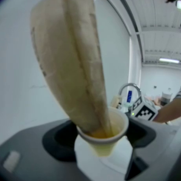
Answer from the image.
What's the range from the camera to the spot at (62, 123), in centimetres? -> Roughly 7.1 centimetres
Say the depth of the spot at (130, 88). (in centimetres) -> Roughly 139.2 centimetres
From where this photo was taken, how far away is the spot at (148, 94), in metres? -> Roughly 2.613 metres
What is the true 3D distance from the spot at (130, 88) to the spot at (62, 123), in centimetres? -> Roughly 174.0 centimetres
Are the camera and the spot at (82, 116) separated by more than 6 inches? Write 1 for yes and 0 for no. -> 0
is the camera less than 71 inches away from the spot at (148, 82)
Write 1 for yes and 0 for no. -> 0
